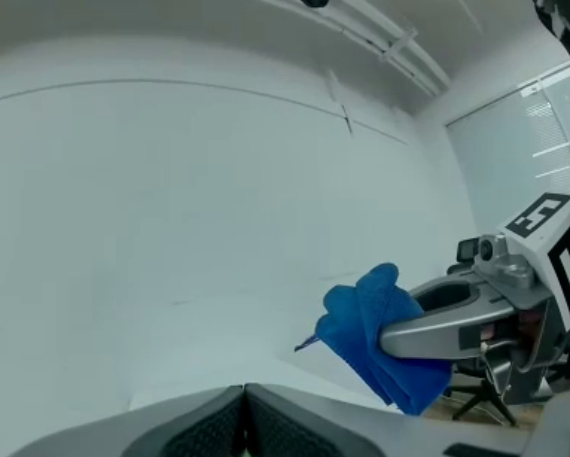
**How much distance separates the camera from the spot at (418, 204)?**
About 1857 millimetres

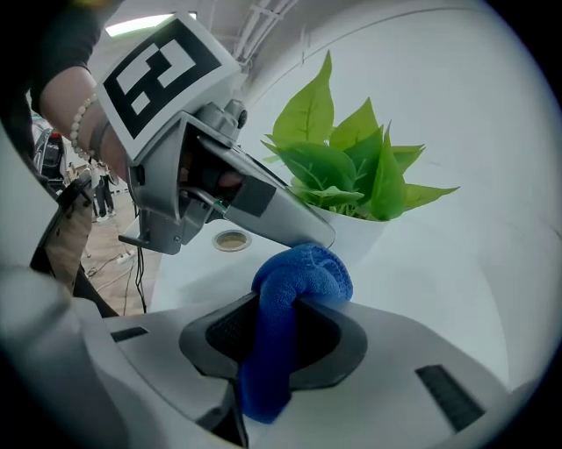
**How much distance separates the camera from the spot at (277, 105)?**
About 1429 millimetres

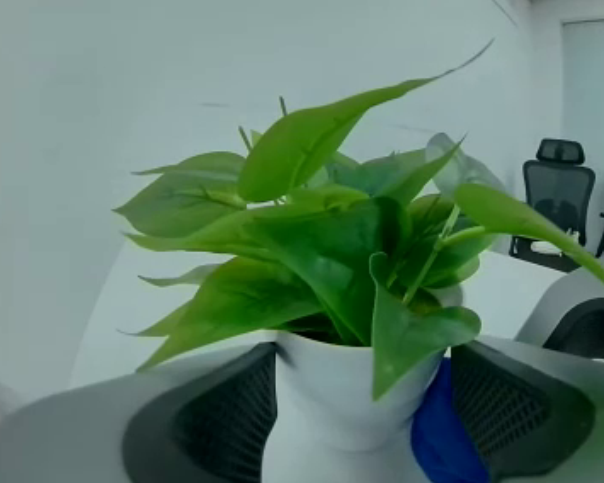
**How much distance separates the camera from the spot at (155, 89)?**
About 569 millimetres

